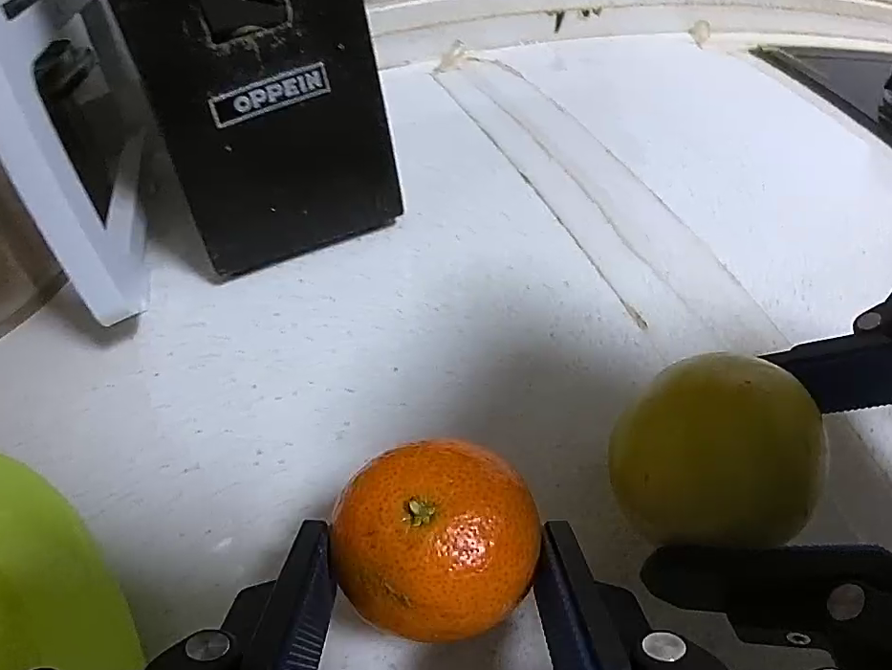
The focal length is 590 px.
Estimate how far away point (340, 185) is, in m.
0.211
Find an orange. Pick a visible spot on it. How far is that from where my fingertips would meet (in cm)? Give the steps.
Where the fingertips would meet: at (433, 540), depth ≈ 13.1 cm
Orange: at (437, 542), depth ≈ 9.9 cm
Ahead = object depth - fingertip depth = 9.9 - 13.1 = -3.2 cm
Right of the fingertips ≈ 0.1 cm
Down from the fingertips ≈ -0.8 cm
Straight-line distance = √(ahead² + right² + down²) = √((-3.2)² + 0.1² + (-0.8)²) = 3.3 cm
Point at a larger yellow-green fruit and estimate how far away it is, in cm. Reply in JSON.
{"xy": [719, 451], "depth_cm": 10.2}
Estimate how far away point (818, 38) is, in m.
0.375
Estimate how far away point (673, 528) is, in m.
0.111
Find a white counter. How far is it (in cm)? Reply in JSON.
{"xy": [537, 274], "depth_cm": 21.0}
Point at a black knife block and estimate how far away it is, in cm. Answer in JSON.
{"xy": [250, 54], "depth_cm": 16.8}
